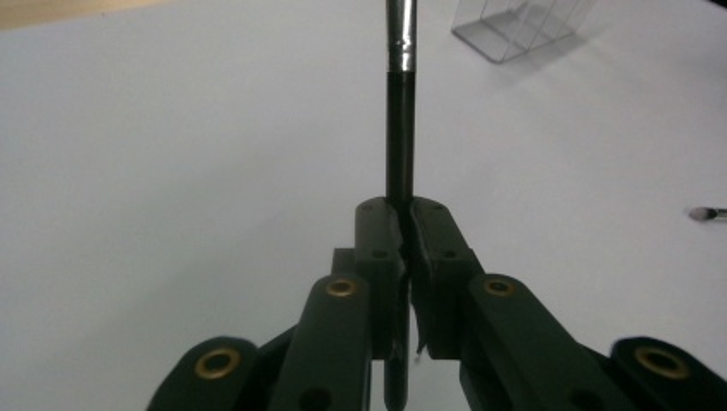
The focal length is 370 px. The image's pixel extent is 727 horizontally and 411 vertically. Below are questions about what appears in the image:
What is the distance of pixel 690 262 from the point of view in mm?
217

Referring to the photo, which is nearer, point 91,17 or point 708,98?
point 91,17

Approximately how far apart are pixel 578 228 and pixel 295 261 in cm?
16.5

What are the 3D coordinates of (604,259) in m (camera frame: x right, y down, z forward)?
(0.136, 0.030, 0.209)

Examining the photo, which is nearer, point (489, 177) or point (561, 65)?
point (489, 177)

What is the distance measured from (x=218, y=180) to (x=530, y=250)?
17.6 cm

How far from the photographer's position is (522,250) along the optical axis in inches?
8.05

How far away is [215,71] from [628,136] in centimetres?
30.5

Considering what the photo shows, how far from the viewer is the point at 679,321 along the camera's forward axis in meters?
0.19

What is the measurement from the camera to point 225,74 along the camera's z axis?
0.831ft

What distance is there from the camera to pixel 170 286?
166mm

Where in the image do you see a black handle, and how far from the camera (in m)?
[400,129], 0.086 m

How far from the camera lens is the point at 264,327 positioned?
162 mm

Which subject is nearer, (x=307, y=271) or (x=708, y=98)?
(x=307, y=271)

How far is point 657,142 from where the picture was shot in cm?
27.8

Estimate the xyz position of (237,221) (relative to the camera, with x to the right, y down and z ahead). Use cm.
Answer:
(-6.4, 0.8, 19.0)

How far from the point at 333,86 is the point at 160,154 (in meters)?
0.12

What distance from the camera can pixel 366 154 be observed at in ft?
0.75
